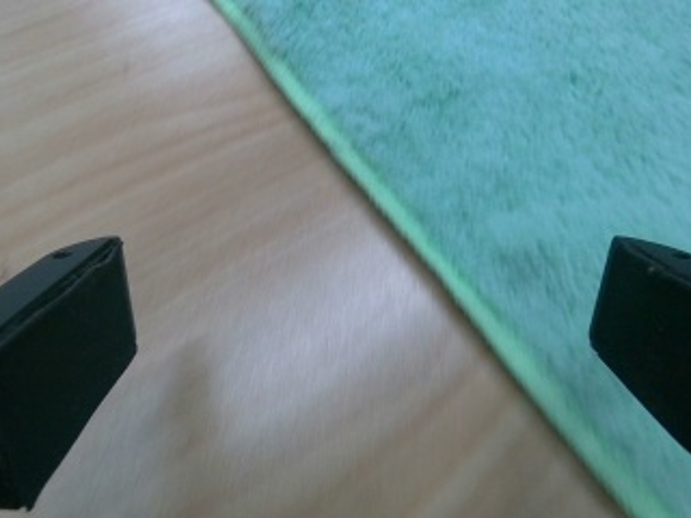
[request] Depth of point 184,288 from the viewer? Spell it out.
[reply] Twelve centimetres.
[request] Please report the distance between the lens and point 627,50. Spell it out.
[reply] Seventeen centimetres.
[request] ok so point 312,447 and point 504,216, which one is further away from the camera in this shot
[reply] Point 504,216.
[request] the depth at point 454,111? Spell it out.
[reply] Sixteen centimetres.
